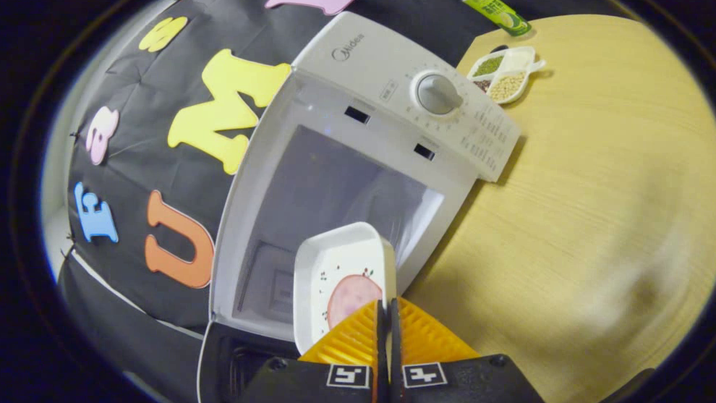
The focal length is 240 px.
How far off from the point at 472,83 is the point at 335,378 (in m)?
0.26

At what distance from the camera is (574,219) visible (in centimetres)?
13.4

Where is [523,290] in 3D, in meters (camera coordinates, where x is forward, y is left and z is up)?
(0.150, -0.144, -0.088)

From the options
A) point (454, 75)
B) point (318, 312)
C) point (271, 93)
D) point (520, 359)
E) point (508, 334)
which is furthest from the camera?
point (271, 93)

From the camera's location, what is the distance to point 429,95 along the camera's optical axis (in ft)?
0.56

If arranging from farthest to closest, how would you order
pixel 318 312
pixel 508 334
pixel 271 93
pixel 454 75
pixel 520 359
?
pixel 271 93, pixel 318 312, pixel 454 75, pixel 508 334, pixel 520 359

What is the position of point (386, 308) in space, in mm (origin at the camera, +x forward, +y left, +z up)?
(132, -17, -78)

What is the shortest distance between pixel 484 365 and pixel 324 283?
0.641 ft

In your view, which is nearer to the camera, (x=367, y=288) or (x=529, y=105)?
(x=367, y=288)

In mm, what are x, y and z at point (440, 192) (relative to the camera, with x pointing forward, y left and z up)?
(253, -94, 12)

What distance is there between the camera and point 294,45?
0.49 meters

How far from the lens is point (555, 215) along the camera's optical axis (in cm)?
15.4

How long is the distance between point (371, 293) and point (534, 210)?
0.586 ft

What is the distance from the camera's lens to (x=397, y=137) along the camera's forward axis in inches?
8.47

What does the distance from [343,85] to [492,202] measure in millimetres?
209

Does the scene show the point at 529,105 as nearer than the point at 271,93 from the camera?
Yes

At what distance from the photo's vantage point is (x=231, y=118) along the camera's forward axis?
537 mm

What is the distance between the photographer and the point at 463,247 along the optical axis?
245 mm

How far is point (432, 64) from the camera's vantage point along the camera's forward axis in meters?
0.16

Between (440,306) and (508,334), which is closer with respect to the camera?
(508,334)

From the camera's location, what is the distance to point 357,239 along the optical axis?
214 millimetres

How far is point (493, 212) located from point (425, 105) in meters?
0.15

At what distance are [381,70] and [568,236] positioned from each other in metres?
0.22
